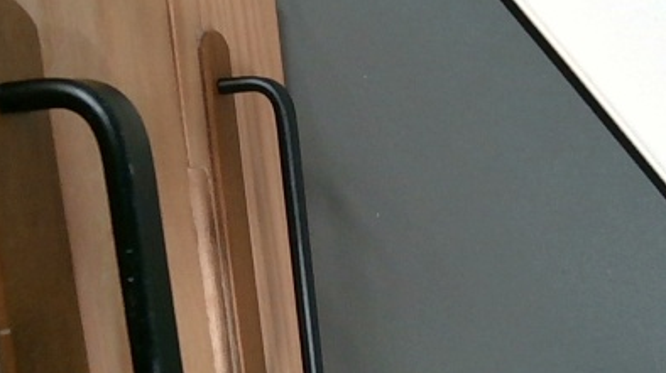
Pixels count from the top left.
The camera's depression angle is 76 deg.
